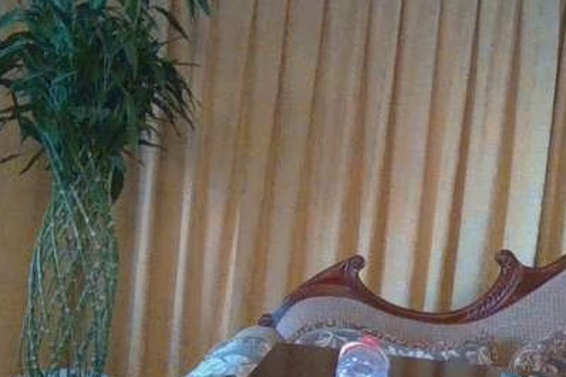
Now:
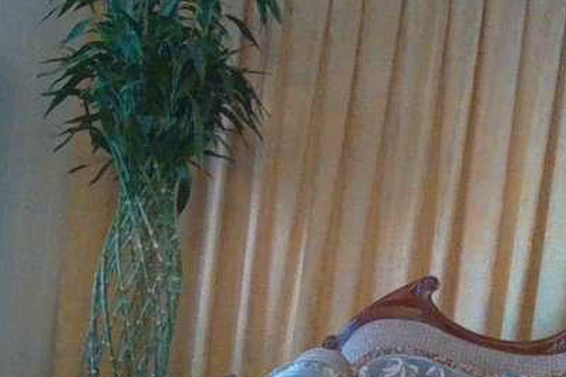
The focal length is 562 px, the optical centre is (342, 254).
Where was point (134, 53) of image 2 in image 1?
[64, 44]
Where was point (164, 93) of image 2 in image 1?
[95, 83]
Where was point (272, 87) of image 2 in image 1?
[201, 78]
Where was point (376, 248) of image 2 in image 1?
[306, 231]
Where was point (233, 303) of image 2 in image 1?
[170, 288]
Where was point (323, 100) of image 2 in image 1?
[252, 89]
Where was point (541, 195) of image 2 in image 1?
[457, 179]
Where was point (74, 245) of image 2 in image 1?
[2, 235]
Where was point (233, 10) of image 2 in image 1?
[161, 2]
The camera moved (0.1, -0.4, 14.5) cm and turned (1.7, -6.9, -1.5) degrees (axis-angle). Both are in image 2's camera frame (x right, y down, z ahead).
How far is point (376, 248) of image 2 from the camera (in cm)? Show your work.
Match in image 1: (306, 231)
Lens distortion: small
With the camera's turn undone = (306, 231) rotated by (-1.7, 6.9, 1.5) degrees = (374, 248)
Parallax in x = 374 - 376 = -2 px, too small to triangulate
Depth ~ 254.3 cm
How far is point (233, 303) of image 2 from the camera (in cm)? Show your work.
Match in image 1: (170, 288)
Lens distortion: small
With the camera's turn undone = (170, 288) rotated by (-1.7, 6.9, 1.5) degrees = (240, 300)
Parallax in x = 240 - 233 = 7 px, too small to triangulate
Depth ~ 264.7 cm
